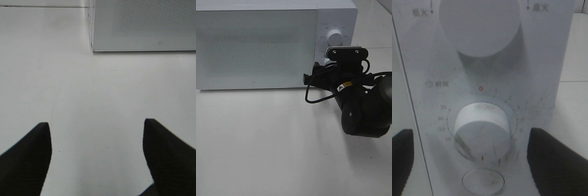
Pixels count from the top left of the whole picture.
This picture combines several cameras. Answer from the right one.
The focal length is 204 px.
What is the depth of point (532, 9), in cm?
10.1
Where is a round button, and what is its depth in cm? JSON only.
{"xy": [482, 181], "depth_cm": 17.1}
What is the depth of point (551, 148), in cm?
9.3
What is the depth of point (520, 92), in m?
0.125
